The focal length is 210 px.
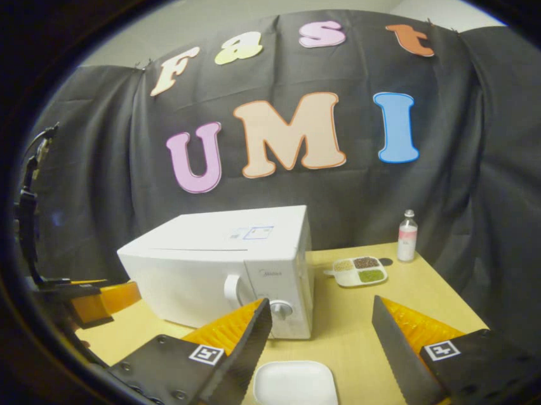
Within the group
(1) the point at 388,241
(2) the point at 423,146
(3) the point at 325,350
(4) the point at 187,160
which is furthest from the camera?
(4) the point at 187,160

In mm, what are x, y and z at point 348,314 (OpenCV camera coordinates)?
(176, 312, 401)

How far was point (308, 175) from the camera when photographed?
0.710 m

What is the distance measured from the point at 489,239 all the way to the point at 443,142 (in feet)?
1.752

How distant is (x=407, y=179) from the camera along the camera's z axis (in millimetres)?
633

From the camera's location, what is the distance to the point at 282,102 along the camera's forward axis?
0.650 m

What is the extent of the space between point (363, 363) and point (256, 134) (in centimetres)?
80.4

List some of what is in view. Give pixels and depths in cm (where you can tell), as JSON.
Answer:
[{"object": "microwave", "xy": [217, 269], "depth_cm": 32.3}, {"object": "table", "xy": [433, 288], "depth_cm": 37.9}, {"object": "white square plate", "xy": [295, 385]}, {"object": "bottle", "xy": [407, 236], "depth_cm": 53.6}, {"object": "white divided dish", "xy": [359, 271], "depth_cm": 56.1}]

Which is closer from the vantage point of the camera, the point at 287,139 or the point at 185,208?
the point at 287,139

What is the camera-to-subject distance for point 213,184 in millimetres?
809

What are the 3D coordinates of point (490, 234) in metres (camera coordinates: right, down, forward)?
(0.908, 0.134, 0.469)

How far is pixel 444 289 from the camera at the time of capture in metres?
0.356

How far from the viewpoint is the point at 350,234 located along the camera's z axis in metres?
0.746

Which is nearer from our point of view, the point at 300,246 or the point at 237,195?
the point at 300,246

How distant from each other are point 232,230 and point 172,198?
58.8 centimetres

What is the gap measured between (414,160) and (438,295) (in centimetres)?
54.4

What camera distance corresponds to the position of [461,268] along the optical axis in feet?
1.997

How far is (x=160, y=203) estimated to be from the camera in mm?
896
